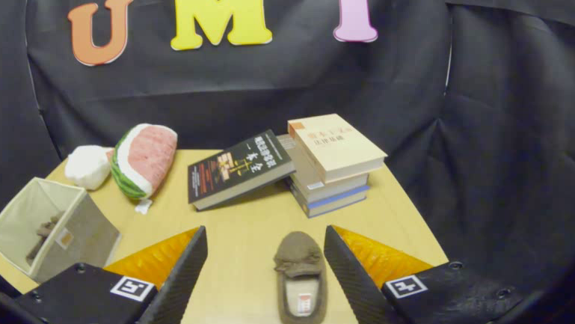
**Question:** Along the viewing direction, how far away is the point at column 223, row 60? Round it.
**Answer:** 0.71 m

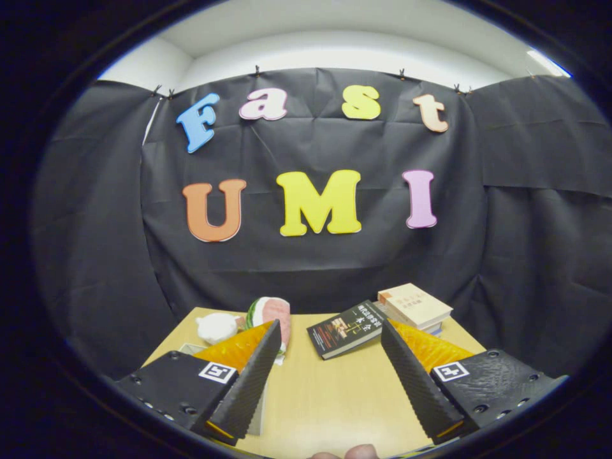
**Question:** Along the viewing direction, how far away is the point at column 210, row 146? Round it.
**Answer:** 0.87 m

